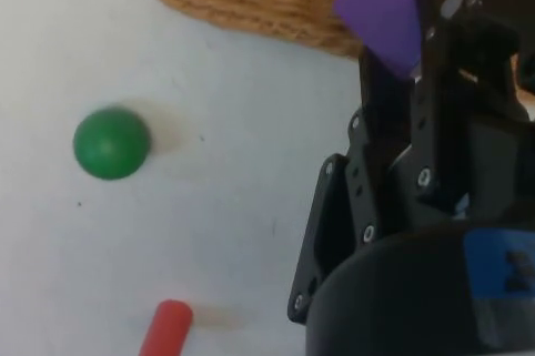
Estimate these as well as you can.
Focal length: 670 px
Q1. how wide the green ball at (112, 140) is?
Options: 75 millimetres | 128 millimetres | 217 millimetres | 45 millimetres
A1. 45 millimetres

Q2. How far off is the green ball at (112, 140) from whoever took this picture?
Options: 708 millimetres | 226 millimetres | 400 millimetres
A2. 400 millimetres

